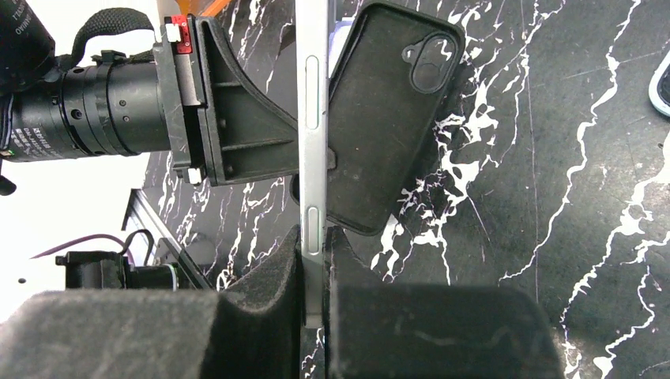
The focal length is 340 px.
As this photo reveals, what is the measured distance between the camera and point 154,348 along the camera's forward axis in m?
0.030

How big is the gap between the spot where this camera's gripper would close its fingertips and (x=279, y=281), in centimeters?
6.6

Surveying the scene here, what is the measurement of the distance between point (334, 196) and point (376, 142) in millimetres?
54

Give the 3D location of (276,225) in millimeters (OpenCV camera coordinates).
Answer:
(-61, 34, 358)

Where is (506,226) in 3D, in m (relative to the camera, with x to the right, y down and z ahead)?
(0.102, 0.020, 0.204)

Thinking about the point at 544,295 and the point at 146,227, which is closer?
the point at 544,295

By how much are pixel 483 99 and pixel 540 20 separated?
53mm

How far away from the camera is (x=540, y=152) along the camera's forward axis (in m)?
0.195

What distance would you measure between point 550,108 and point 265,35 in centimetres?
33.7

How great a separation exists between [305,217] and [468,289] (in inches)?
2.86

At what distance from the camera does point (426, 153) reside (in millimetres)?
247

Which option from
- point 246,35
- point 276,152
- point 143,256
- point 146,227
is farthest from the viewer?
point 146,227

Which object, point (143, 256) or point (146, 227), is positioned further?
point (146, 227)

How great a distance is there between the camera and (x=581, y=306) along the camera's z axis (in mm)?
174

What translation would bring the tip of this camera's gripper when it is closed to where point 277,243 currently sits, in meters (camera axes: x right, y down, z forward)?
(-0.052, 0.035, 0.204)

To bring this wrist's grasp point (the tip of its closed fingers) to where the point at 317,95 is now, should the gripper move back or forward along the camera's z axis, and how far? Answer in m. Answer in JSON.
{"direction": "back", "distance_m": 0.059}

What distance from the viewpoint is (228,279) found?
1.353 feet

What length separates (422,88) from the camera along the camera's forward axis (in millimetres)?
244

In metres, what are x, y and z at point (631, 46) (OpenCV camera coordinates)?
(0.150, -0.074, 0.172)

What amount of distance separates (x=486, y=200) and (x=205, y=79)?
0.183 metres

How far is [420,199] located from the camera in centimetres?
24.5

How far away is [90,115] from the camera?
0.198 metres

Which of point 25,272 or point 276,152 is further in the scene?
point 25,272

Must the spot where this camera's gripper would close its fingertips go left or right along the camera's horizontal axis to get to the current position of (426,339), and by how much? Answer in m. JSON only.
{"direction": "right", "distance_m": 0.016}

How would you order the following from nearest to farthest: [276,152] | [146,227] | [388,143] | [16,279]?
[276,152] < [388,143] < [16,279] < [146,227]

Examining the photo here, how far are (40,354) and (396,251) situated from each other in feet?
0.778

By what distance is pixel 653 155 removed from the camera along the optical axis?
0.531 feet
